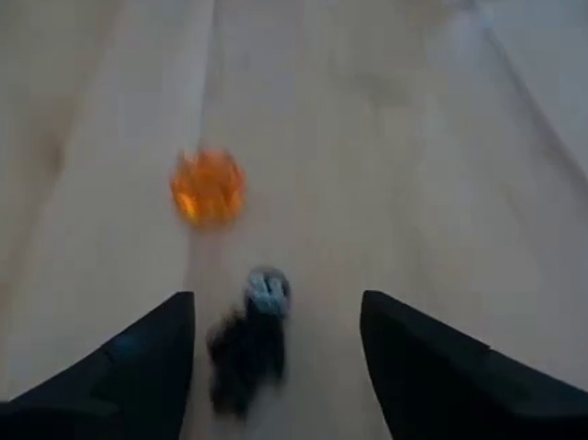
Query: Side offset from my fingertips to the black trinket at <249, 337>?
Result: Roughly 6 mm to the left for the black trinket at <249, 337>.
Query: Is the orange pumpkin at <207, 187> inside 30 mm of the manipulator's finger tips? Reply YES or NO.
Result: NO
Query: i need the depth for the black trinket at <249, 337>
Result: Estimated at 114 mm.
